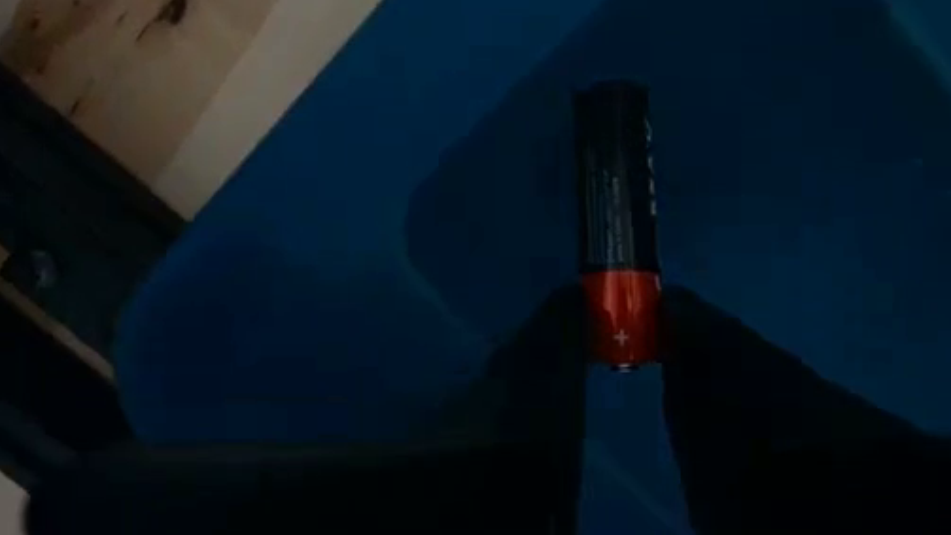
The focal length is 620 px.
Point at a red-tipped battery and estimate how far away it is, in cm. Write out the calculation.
Position in the image: (617, 191)
Edge pixels: (612, 81), (622, 369)
Span in pixels = sqrt((622 - 612)**2 + (369 - 81)**2) = 288 px
Real span ~ 4.9 cm
Distance from the camera = focal length * real span / span in pixels = 620 * 4.9 / 288 = 10.5 cm
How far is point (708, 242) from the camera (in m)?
0.13
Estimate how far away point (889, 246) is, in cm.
13.1
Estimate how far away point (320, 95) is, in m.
0.13
